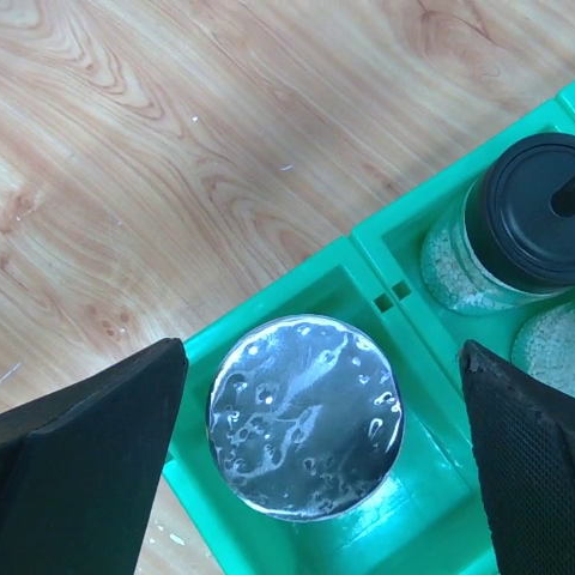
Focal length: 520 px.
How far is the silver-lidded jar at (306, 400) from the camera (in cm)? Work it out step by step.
True size ≈ 5.6 cm
Edges: (306, 315), (306, 520)
Size in the image = 520 - 315 = 205 px
Depth = focal length * true size / size in the image = 520 * 5.6 / 205 = 14.2 cm
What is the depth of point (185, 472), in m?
0.208
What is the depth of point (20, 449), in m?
0.077
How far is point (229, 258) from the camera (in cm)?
30.4
